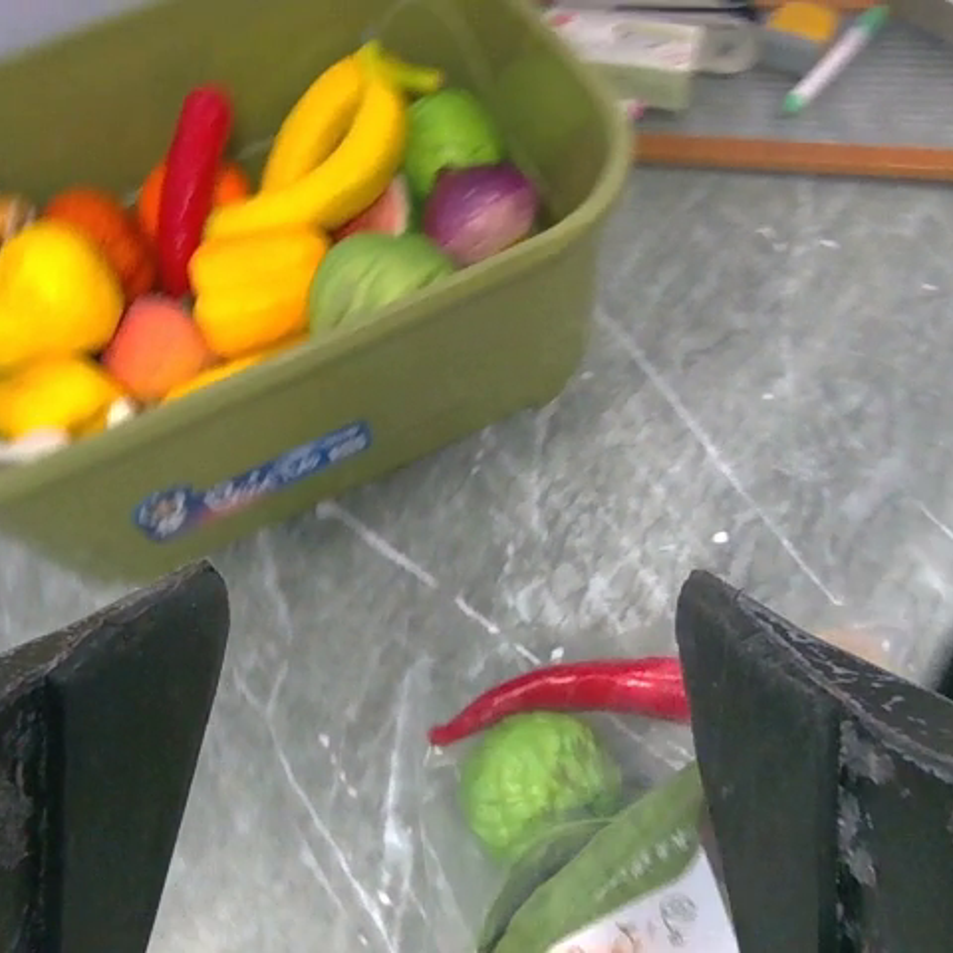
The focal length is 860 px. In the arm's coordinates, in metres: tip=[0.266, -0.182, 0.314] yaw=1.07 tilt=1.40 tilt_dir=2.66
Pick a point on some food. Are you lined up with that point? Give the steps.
Food: at (539, 769)
Where the gripper would land if lowered straight down: (539, 802)
Offset right in the picture ≈ 0.000 m
Offset up in the picture ≈ 0.013 m
Picture right, in the arm's axes = (cos(yaw), sin(yaw)) = (cos(1.07), sin(1.07)) = (0.480, 0.877)
Picture up, in the arm's axes = (-sin(yaw), cos(yaw)) = (-0.877, 0.480)
Move = offset right × picture right + offset up × picture up = 0.000 × (0.480, 0.877) + 0.013 × (-0.877, 0.480) = (-0.011, 0.006) m
Goal = tip + move = (0.266, -0.182) + (-0.011, 0.006) = (0.255, -0.176) m
Length of the move = √((-0.011)² + 0.006²) = 0.013 m
Lined up (within 0.02 m)? 0.013 < 0.02, so yes
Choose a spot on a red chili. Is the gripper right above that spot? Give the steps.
Red chili: at (207, 110)
Where the gripper would land if lowered straight down: (539, 802)
Offset right in the picture ≈ -0.179 m
Offset up in the picture ≈ 0.369 m
Picture right, in the arm's axes = (cos(yaw), sin(yaw)) = (cos(1.07), sin(1.07)) = (0.480, 0.877)
Picture up, in the arm's axes = (-sin(yaw), cos(yaw)) = (-0.877, 0.480)
Move = offset right × picture right + offset up × picture up = -0.179 × (0.480, 0.877) + 0.369 × (-0.877, 0.480) = (-0.410, 0.020) m
Goal = tip + move = (0.266, -0.182) + (-0.410, 0.020) = (-0.144, -0.162) m
Length of the move = √((-0.410)² + 0.020²) = 0.410 m
Lined up (within 0.02 m)? 0.410 ≥ 0.02, so no
